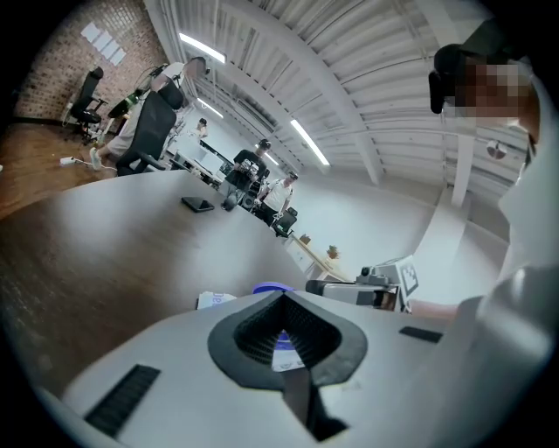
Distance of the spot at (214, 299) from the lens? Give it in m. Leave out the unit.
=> 0.17
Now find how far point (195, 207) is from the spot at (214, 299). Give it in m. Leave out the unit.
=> 0.34
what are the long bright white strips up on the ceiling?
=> ceiling strip lights
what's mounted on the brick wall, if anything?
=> A few white sheets of paper are up on the brick wall.
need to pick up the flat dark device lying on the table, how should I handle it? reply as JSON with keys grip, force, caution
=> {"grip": "pinch it across opposite edges", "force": "light to moderate", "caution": "don't press on the flat face or let it slide off the table"}
